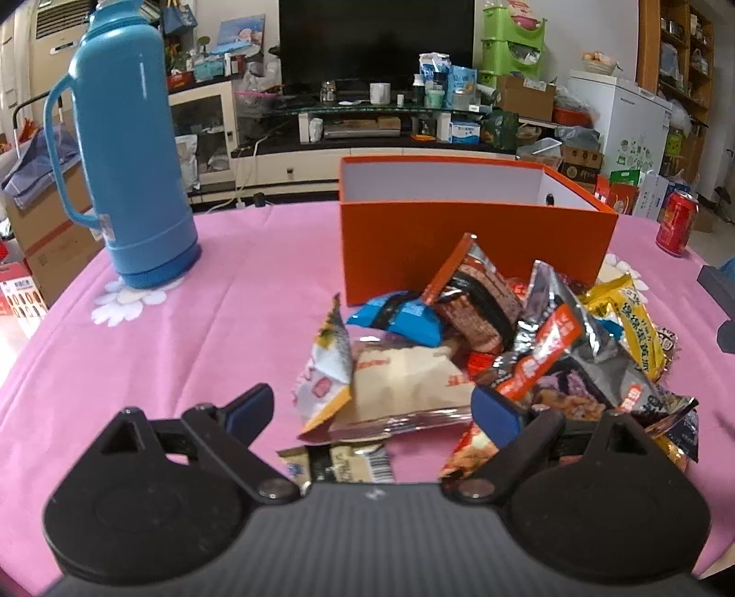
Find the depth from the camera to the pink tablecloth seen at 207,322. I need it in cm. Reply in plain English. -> From the lens, the pink tablecloth seen at 207,322 is about 29.8 centimetres away.
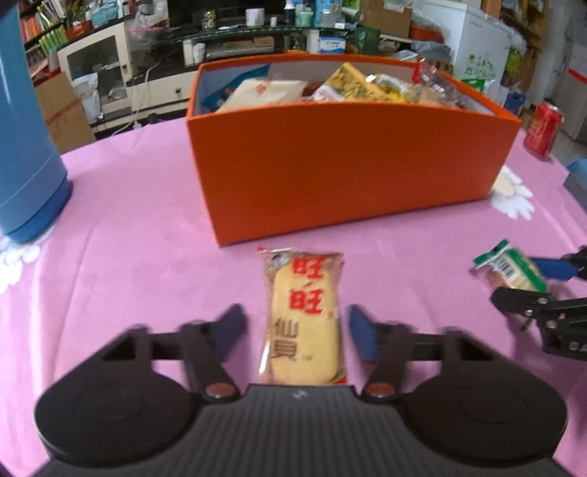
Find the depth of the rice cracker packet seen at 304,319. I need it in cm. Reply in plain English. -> From the lens, the rice cracker packet seen at 304,319 is about 13.8 centimetres away.
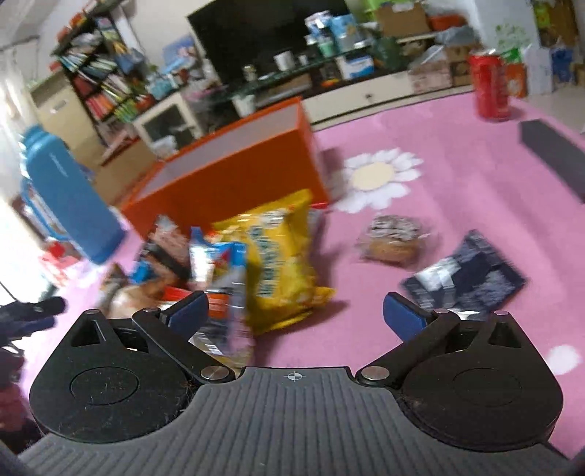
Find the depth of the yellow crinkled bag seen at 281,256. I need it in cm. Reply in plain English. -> From the lens, the yellow crinkled bag seen at 281,256 is about 21.7 centimetres away.
